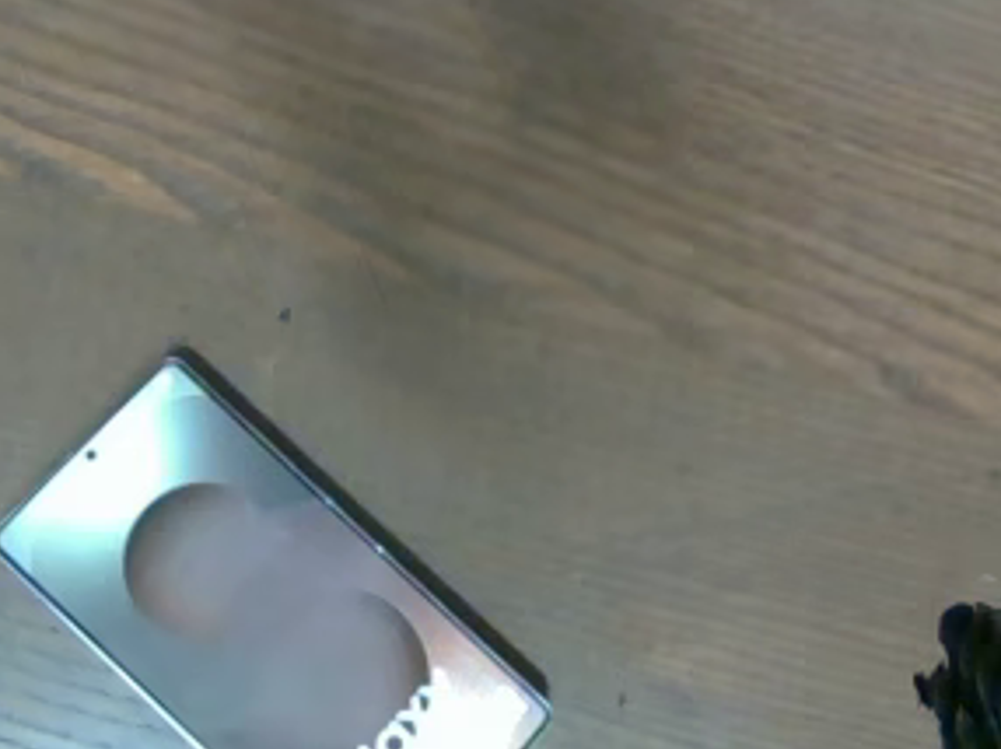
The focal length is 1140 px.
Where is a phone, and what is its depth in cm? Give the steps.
Location: (208, 561)
Endpoints: (182, 730), (375, 528)
Apparent span = √((375 − 182)² + (730 − 528)²) = 279 px
True span ≈ 8.2 cm
Depth = focal length × true span / apparent span = 1140 × 8.2 / 279 = 33.5 cm
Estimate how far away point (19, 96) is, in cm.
37.7
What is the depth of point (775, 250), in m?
0.41
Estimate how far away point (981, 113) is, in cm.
43.5
